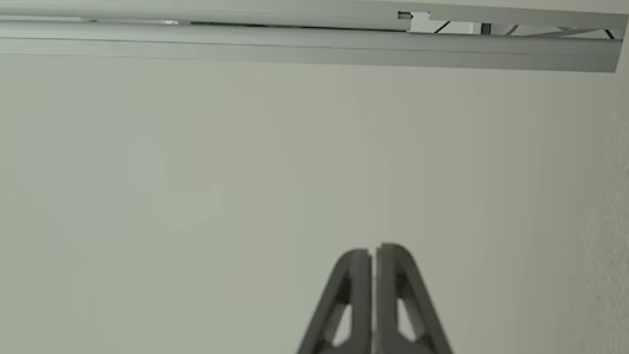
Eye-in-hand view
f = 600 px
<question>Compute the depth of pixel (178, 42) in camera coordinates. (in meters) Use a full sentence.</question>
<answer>Along the camera's viewing axis, pixel (178, 42) is 0.711 m out.</answer>
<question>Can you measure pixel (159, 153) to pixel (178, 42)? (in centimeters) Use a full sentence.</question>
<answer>The direct distance between pixel (159, 153) and pixel (178, 42) works out to 14.3 cm.</answer>
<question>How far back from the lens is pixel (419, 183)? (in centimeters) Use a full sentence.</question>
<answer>In camera coordinates, pixel (419, 183) has a depth of 75.2 cm.</answer>
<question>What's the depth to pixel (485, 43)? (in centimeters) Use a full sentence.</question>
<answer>From the viewpoint of this photo, pixel (485, 43) is 67.9 cm away.</answer>
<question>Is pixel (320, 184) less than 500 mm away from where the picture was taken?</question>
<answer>no</answer>
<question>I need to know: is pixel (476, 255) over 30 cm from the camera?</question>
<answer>yes</answer>
